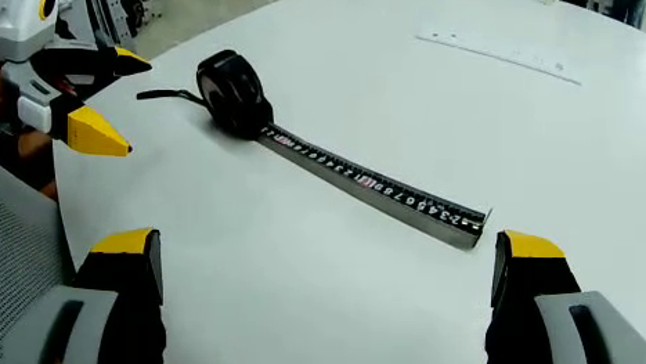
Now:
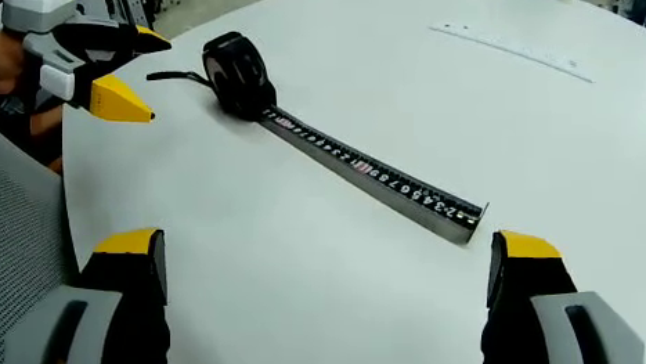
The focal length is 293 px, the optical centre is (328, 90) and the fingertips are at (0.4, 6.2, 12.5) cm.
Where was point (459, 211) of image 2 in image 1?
[463, 218]
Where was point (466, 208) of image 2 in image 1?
[470, 215]
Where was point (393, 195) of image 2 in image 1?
[397, 207]
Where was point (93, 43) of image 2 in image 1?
[72, 68]
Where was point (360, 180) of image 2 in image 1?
[364, 194]
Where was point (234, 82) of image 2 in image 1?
[231, 100]
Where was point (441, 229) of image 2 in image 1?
[446, 236]
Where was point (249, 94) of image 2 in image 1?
[246, 112]
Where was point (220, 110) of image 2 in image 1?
[216, 128]
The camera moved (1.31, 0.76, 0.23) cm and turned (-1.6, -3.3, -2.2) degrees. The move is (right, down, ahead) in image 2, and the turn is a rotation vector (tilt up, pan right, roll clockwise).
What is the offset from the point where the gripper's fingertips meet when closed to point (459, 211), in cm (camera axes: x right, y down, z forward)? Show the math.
Match in image 1: (463, 218)
Lens distortion: too large to triangulate
Estimated depth: about 17.7 cm
Right of the camera: about 9.1 cm
Down from the camera: about 8.4 cm
Offset = (right, down, depth) - fingertips = (9.1, 8.4, 17.7) - (0.4, 6.2, 12.5) = (8.7, 2.2, 5.2) cm
Is that point where the fingertips would close? no
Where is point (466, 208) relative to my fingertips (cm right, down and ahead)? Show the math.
Match in image 1: (470, 215)
Lens distortion: too large to triangulate
Estimated depth: about 17.8 cm
Right of the camera: about 9.7 cm
Down from the camera: about 8.3 cm
Offset = (right, down, depth) - fingertips = (9.7, 8.3, 17.8) - (0.4, 6.2, 12.5) = (9.3, 2.1, 5.3) cm
Is that point where the fingertips would close? no
